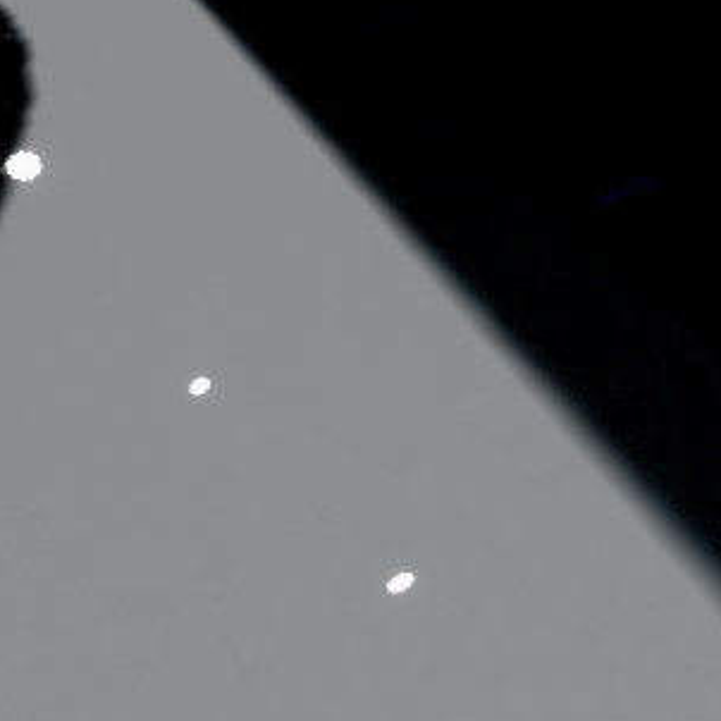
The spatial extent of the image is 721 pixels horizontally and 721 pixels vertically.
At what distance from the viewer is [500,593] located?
2112 millimetres

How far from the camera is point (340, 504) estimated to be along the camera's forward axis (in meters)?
2.45

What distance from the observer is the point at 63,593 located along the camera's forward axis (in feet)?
8.24

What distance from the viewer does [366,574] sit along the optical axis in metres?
2.29

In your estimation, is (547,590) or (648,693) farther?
(547,590)

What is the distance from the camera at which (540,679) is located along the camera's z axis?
76.7 inches

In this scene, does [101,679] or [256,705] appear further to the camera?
[101,679]

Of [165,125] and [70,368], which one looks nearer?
[70,368]

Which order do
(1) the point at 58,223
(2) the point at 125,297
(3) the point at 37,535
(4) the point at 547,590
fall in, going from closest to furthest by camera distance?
1. (4) the point at 547,590
2. (3) the point at 37,535
3. (2) the point at 125,297
4. (1) the point at 58,223

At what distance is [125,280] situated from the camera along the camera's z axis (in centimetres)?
358

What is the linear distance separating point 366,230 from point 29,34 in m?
4.57

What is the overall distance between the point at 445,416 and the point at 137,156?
2.74 metres

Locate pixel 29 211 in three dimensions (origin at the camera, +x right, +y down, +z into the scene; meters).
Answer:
(-1.73, -0.82, 4.24)

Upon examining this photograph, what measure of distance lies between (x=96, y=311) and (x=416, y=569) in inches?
77.0

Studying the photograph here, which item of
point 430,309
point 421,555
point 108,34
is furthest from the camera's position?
point 108,34

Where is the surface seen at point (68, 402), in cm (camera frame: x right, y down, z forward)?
(-109, 14, 312)

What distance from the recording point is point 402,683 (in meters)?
2.04

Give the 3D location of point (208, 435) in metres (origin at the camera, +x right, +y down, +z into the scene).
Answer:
(-0.51, 0.25, 2.80)

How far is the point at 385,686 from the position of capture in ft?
6.72

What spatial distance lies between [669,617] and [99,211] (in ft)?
10.9

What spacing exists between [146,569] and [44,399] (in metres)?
1.01

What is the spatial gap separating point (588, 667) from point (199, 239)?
256 cm

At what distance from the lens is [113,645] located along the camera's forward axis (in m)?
2.35
